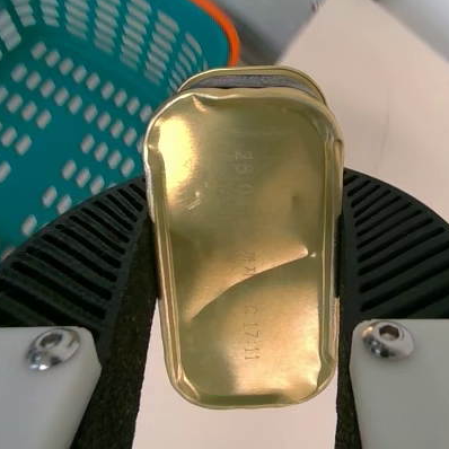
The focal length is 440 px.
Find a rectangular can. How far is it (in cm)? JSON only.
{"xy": [244, 147], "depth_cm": 10.5}
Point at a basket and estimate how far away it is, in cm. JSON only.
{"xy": [59, 34], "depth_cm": 52.1}
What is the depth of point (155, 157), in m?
0.10
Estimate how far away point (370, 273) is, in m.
0.09
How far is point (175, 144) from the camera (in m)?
0.10
